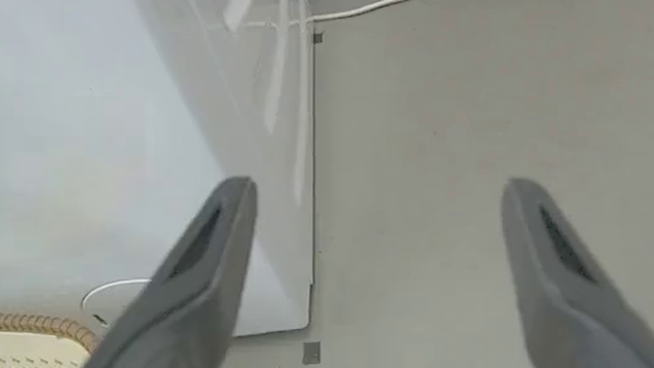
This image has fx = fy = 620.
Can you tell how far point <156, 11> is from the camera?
0.296 m
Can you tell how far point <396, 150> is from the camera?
0.695 m
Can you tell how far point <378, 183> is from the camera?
0.670 m
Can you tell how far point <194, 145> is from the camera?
0.357 m
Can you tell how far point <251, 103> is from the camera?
0.454 m
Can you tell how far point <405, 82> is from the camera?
0.759 m
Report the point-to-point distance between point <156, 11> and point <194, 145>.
0.086 m
